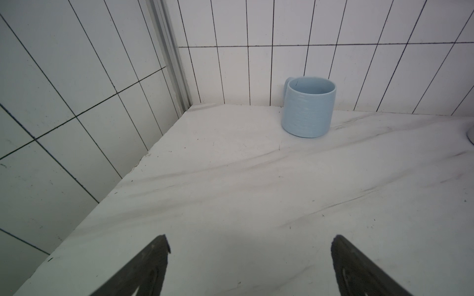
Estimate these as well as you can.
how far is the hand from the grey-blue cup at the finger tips 26.6 centimeters
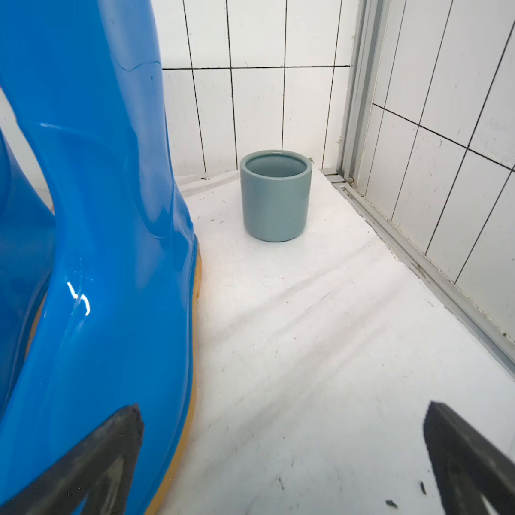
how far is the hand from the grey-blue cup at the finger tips 22.3 centimeters
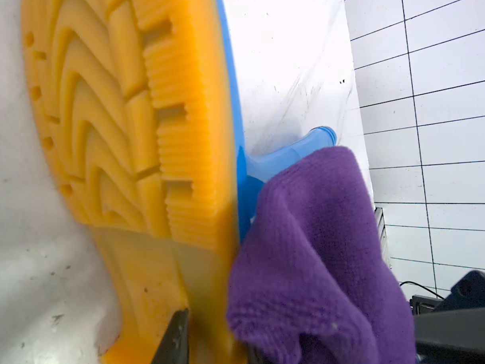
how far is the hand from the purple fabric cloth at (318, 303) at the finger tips 4.7 centimeters
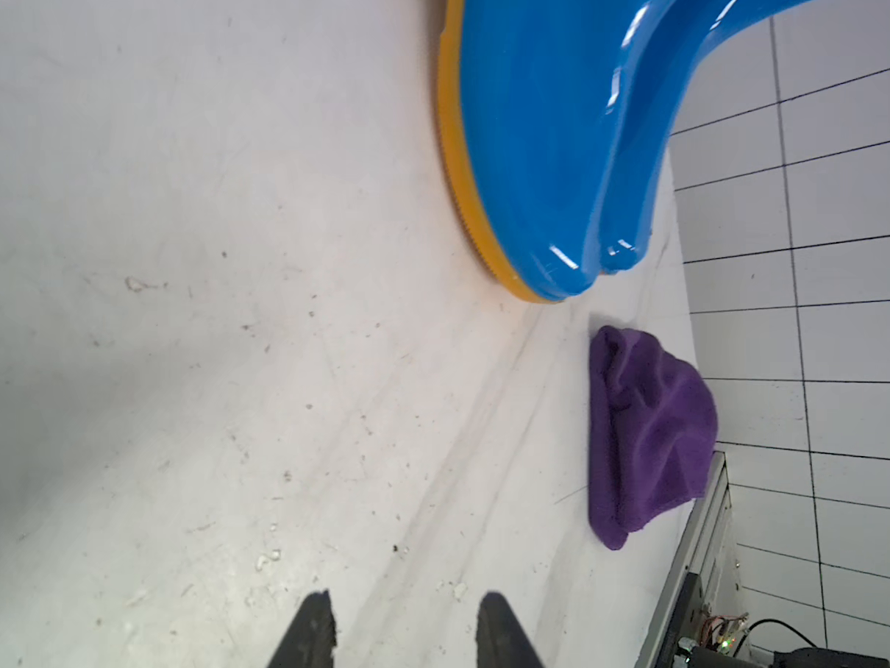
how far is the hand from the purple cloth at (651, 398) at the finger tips 28.5 centimeters
